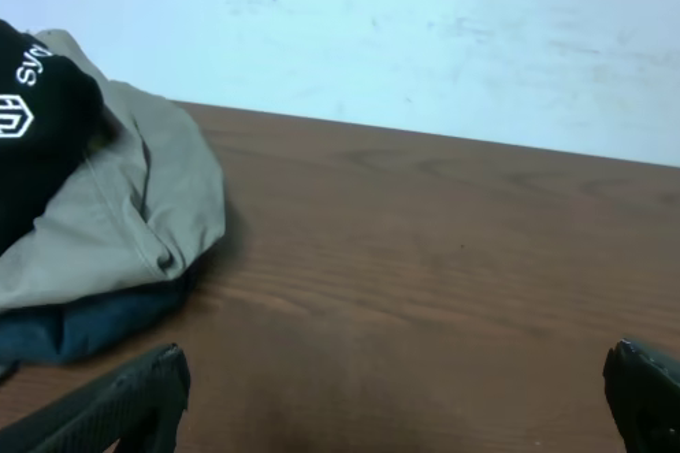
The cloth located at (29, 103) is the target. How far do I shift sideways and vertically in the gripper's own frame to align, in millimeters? It's 187 millimeters to the left and 21 millimeters up.
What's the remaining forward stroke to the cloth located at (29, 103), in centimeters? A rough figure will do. Something like 15 centimeters.
